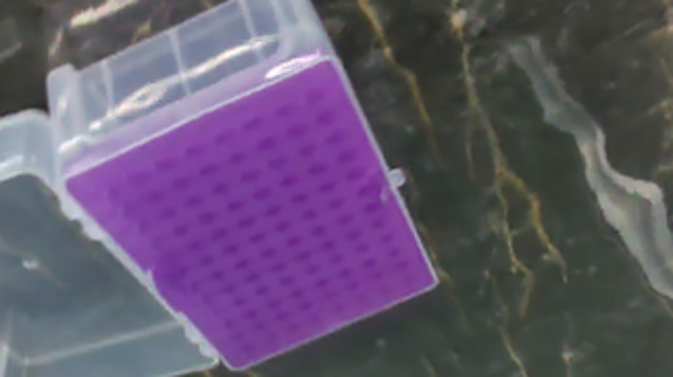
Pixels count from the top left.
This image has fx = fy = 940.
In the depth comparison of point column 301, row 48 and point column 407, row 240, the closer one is point column 301, row 48.
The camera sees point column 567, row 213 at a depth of 40.4 cm.
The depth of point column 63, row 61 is 27.5 cm.
